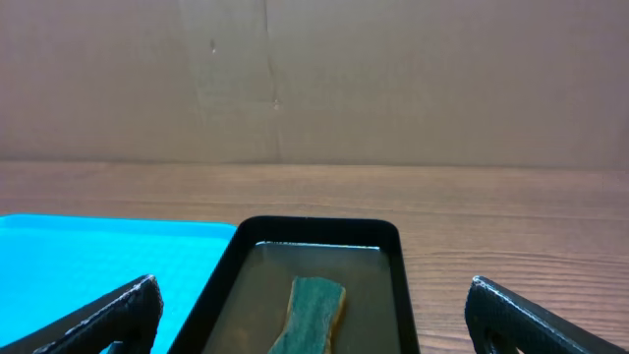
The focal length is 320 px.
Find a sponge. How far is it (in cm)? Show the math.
Pixel: (314, 310)
Edges: (289, 313), (335, 327)
Apparent span = sqrt((335 - 289)^2 + (327 - 313)^2) = 48 px
True span ≈ 4.0 cm
Distance = focal length * true span / apparent span = 320 * 4.0 / 48 = 26.7 cm
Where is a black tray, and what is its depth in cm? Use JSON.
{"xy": [394, 285], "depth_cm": 33.0}
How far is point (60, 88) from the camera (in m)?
0.646
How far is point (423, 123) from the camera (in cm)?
58.4
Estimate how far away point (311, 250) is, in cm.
39.3
